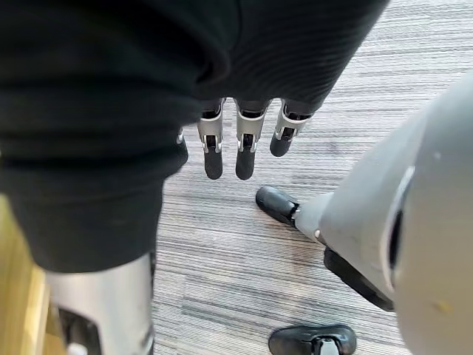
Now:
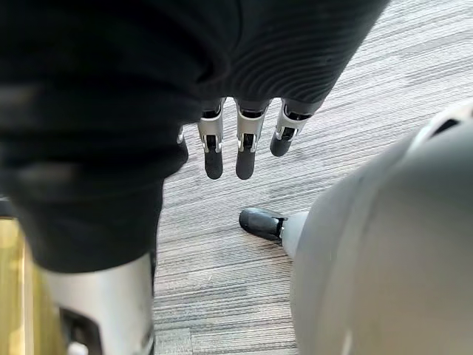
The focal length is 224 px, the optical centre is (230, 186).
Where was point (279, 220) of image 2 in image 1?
[295, 204]
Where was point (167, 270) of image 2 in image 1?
[178, 221]
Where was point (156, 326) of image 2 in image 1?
[157, 266]
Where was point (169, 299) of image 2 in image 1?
[174, 247]
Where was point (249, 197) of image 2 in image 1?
[271, 177]
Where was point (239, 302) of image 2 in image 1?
[236, 267]
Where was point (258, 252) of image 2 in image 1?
[265, 229]
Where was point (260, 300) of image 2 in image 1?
[255, 271]
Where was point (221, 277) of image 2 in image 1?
[225, 241]
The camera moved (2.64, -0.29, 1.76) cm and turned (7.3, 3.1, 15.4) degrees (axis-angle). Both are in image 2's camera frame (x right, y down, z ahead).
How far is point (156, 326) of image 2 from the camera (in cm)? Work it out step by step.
In image 1: (157, 266)
Lens distortion: small
With the camera's turn undone = (157, 266) rotated by (-7.3, -3.1, -15.4) degrees = (168, 321)
Disparity in x = 168 − 156 = 12 px
Pixels from centre = 168 − 230 = -62 px
Depth = (focal length × move right − pixels from centre × move ahead) ÷ disparity = (224 × 2.64 − (-62) × 1.76) ÷ 12 = (591.36 − (-109.12)) ÷ 12 = 700.48 ÷ 12 = 58.4 cm
